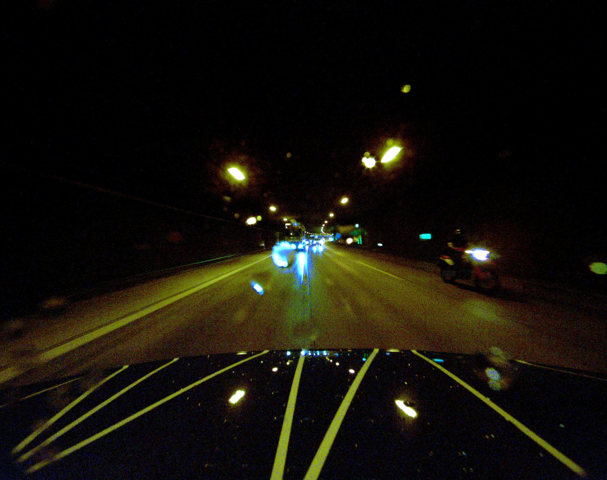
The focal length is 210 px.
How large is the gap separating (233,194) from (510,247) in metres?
14.8

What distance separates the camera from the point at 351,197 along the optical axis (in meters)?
17.9

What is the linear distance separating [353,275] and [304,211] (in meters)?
16.0

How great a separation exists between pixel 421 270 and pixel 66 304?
11.4 metres

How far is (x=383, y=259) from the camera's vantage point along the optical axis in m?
16.7

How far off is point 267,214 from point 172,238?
1408cm

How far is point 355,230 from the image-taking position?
125 feet

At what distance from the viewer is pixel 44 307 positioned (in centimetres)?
551

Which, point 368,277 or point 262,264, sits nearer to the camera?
point 368,277

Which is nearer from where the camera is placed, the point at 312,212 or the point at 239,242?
the point at 239,242

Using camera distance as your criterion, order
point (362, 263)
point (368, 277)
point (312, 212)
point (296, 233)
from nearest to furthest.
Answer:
point (368, 277) < point (362, 263) < point (312, 212) < point (296, 233)

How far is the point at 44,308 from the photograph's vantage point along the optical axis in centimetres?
541

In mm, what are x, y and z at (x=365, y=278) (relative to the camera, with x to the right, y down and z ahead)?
(2606, 1535, 9177)

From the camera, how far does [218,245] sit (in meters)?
18.4

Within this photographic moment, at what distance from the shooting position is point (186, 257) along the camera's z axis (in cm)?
1341

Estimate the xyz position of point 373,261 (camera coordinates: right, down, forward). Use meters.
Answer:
(5.02, 1.40, 15.53)

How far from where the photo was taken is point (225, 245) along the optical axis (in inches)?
782

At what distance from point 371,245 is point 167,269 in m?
23.8

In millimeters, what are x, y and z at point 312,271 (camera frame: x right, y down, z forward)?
(411, 1516, 11103)

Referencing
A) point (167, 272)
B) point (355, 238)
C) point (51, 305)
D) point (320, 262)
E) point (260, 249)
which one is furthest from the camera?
point (355, 238)

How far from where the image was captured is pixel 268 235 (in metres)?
40.8

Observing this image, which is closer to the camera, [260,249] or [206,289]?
[206,289]

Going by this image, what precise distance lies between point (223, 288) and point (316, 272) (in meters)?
4.83
